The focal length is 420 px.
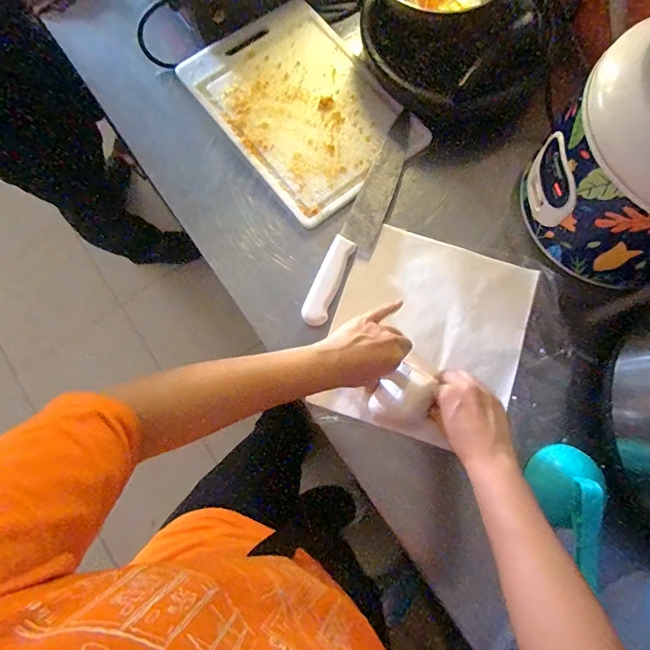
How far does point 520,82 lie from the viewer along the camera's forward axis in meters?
0.586

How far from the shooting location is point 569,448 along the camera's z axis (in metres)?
0.524

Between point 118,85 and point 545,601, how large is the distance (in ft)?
2.742

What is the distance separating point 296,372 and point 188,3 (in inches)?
23.10

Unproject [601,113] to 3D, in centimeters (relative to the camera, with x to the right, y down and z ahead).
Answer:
(28.0, -21.4, 40.9)

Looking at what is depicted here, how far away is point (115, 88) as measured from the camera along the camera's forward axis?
2.151 feet

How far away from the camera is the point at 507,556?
0.355 metres

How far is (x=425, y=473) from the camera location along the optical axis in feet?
2.091

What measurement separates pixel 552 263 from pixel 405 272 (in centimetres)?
19.6

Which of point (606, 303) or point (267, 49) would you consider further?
point (267, 49)

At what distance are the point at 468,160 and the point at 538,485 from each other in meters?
0.462

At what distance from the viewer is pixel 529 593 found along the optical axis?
327mm

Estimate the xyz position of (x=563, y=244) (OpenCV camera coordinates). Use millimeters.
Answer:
(309, -105, 528)

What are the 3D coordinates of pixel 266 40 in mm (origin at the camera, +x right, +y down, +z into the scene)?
(-92, -451, 659)

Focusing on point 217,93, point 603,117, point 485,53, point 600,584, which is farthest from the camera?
point 217,93

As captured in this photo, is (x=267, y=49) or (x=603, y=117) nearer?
(x=603, y=117)

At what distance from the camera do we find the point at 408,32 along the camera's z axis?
0.594 metres

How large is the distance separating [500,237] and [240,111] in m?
0.432

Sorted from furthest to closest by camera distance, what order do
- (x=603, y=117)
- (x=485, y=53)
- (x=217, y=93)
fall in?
(x=217, y=93) > (x=485, y=53) > (x=603, y=117)

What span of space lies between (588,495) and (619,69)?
0.454 m

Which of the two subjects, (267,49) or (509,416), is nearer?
(509,416)

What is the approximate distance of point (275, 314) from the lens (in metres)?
0.592

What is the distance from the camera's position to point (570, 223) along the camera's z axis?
482 mm
